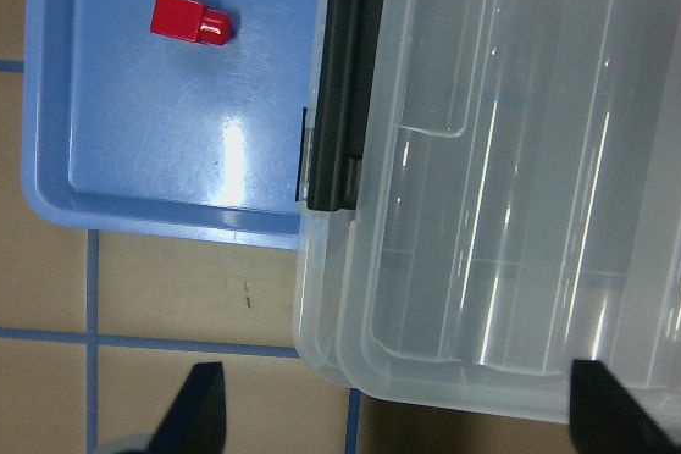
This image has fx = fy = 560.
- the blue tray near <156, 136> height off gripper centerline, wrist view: up by 0.047 m
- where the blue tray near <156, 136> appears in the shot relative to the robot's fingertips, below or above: above
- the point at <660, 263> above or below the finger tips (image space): above
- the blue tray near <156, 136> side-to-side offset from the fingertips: left by 0.182 m
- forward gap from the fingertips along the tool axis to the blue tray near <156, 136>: 0.324 m
